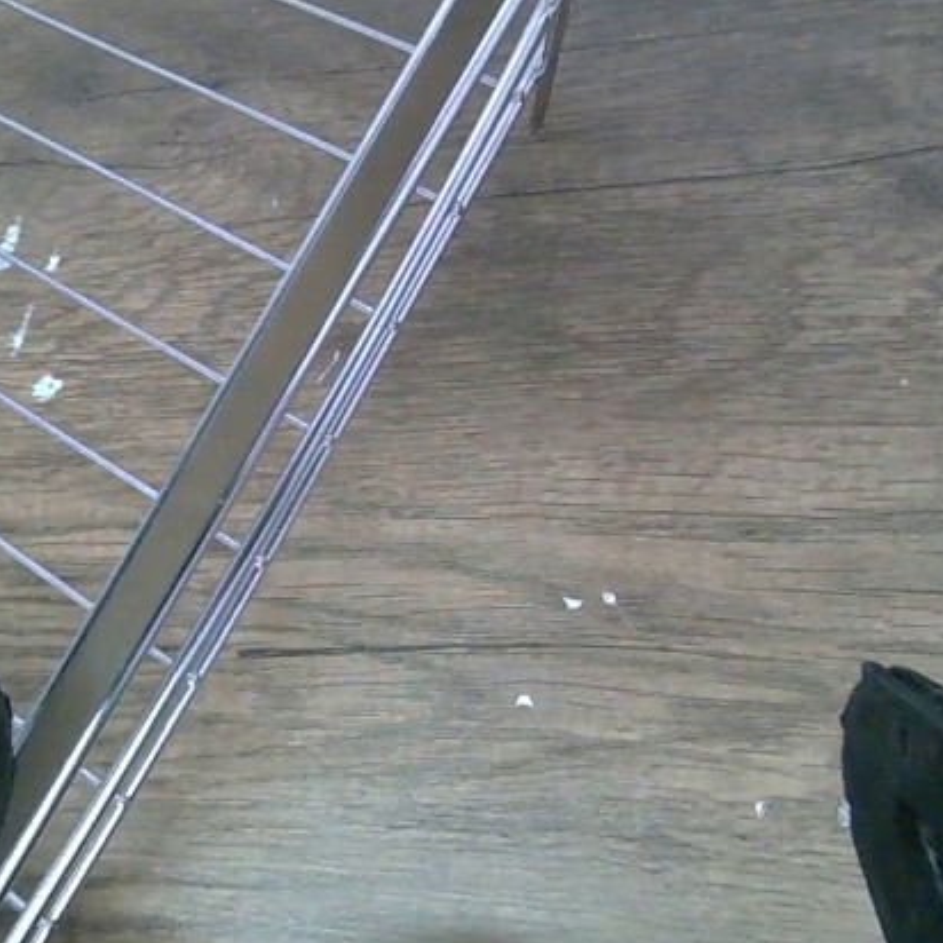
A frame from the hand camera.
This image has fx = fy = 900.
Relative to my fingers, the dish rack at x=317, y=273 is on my left.
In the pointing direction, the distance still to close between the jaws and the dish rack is 3.9 cm.
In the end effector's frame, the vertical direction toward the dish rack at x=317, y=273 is up.
